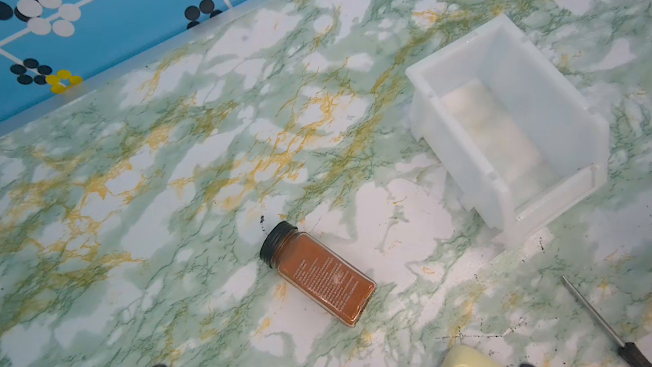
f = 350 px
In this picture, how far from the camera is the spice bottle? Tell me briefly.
Around 30.7 cm.
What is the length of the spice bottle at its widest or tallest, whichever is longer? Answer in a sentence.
It's about 10.4 cm long.
